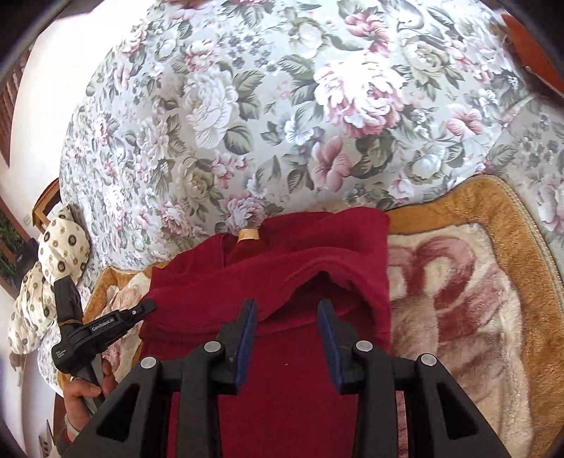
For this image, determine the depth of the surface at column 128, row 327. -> Approx. 25.0 cm.
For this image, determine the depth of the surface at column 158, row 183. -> Approx. 36.0 cm.
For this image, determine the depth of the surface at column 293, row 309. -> Approx. 20.7 cm.
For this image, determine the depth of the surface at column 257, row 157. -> Approx. 28.6 cm.
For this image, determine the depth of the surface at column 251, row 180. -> Approx. 30.3 cm.
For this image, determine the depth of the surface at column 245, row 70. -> Approx. 23.2 cm.
